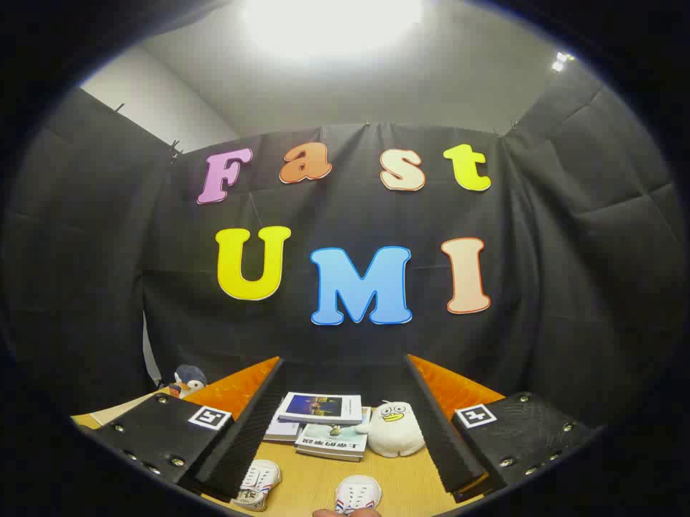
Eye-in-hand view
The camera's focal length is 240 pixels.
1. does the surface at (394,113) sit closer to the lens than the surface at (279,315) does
no
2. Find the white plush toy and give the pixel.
(394,429)
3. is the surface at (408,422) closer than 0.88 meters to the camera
yes
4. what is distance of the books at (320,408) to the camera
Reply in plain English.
Looking through the camera, the books at (320,408) is about 0.541 meters away.
